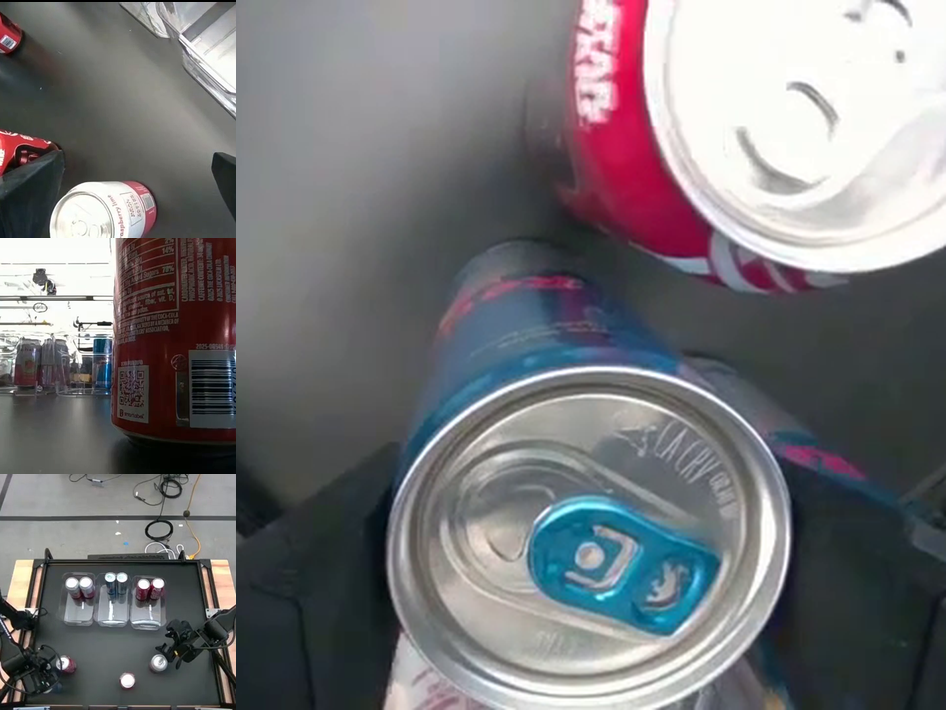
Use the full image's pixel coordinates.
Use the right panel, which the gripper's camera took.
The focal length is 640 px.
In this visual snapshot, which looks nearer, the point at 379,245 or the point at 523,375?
the point at 523,375

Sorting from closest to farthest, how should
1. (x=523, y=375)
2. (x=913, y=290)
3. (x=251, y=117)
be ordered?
(x=523, y=375), (x=251, y=117), (x=913, y=290)

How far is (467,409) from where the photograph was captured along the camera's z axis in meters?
0.075

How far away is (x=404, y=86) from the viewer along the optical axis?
0.180 meters

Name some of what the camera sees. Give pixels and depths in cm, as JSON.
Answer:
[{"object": "blue can", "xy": [592, 553], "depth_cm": 7.9}]

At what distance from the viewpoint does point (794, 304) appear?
218 millimetres

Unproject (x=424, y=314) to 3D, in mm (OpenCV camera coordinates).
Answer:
(-54, -13, 200)

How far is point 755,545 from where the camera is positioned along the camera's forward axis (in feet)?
0.274

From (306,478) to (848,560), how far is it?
0.612 feet

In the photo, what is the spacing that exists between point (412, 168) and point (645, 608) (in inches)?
5.90

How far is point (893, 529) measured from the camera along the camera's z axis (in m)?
0.075

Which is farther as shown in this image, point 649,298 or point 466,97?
point 649,298

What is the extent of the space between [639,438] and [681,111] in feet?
0.131

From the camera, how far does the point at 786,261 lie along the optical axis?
3.27 inches

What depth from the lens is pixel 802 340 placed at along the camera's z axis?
222 mm

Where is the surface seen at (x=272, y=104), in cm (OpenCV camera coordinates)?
(-9.3, -7.3, 17.5)

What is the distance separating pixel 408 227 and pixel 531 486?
0.135 metres

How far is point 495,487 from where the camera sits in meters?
0.079
